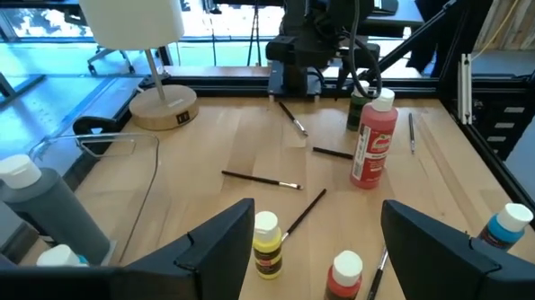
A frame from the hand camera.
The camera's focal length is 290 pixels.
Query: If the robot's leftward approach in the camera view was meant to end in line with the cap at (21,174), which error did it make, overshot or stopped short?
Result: stopped short
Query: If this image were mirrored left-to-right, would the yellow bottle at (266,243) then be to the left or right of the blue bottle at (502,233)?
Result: right
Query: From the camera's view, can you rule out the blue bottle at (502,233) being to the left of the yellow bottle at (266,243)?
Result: yes
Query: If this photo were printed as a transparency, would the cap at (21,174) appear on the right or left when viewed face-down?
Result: right
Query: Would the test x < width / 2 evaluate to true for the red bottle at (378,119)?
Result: no
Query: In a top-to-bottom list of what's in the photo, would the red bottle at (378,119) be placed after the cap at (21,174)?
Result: no
